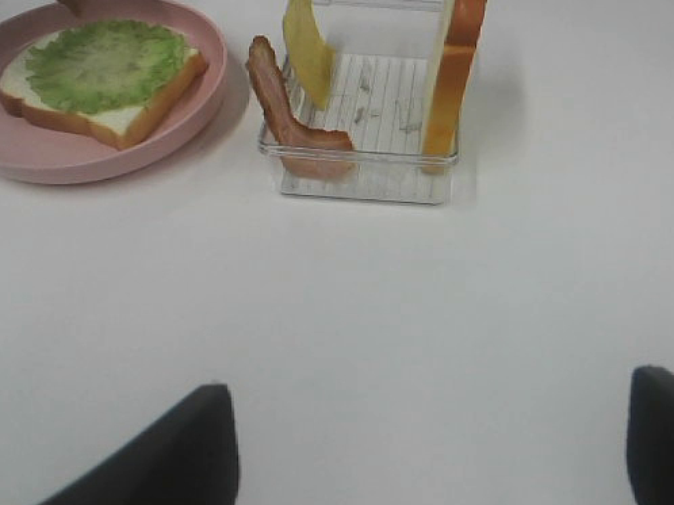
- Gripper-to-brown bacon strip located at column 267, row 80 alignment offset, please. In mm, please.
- left 93 mm and up 15 mm
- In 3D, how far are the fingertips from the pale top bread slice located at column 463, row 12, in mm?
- approx. 337 mm
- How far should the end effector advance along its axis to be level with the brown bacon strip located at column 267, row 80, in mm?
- approx. 351 mm
